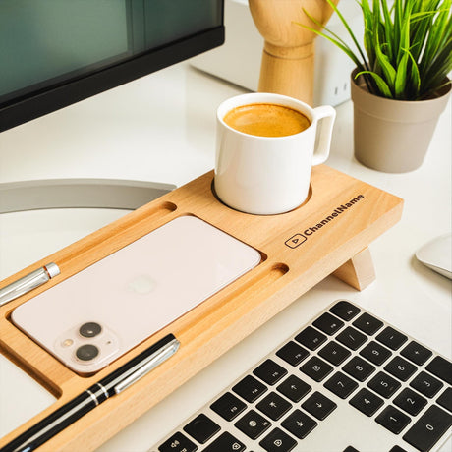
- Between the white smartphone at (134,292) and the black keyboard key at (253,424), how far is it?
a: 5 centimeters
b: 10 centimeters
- b
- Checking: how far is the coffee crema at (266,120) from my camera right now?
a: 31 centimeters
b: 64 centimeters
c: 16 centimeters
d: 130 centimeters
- b
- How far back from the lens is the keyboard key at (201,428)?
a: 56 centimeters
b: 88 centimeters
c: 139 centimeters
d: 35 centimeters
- a
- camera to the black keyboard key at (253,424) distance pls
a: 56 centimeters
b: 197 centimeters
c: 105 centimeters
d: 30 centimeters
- a
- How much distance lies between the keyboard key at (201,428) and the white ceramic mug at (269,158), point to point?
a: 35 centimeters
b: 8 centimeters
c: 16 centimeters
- c
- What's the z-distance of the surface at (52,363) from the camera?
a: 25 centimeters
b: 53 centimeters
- b
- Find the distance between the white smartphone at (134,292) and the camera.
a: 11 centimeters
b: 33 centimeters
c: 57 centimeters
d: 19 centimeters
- c
